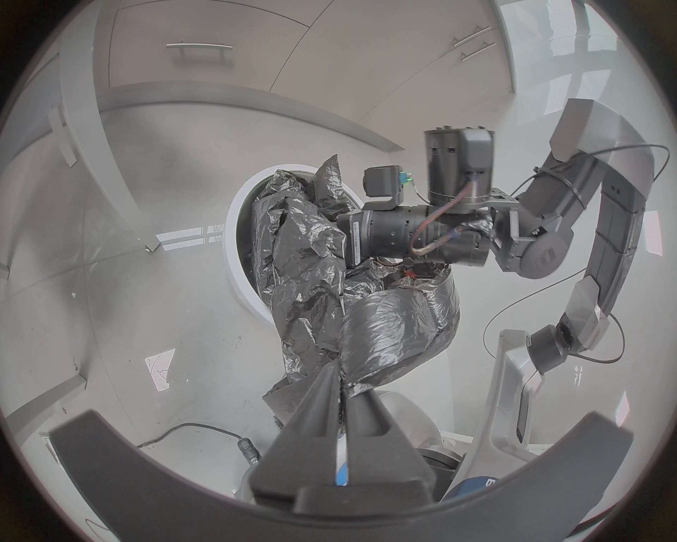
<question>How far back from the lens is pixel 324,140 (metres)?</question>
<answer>0.651 metres from the camera.</answer>
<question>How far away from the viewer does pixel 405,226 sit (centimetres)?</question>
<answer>I'd say 16.1 centimetres.</answer>
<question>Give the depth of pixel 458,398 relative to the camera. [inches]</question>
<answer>36.3 inches, roughly.</answer>
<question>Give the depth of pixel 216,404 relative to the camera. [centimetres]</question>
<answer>Somewhere near 28.1 centimetres.</answer>
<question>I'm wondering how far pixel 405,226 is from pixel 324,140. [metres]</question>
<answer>Somewhere around 0.710 metres.</answer>
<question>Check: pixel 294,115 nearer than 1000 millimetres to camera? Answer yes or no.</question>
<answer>yes</answer>
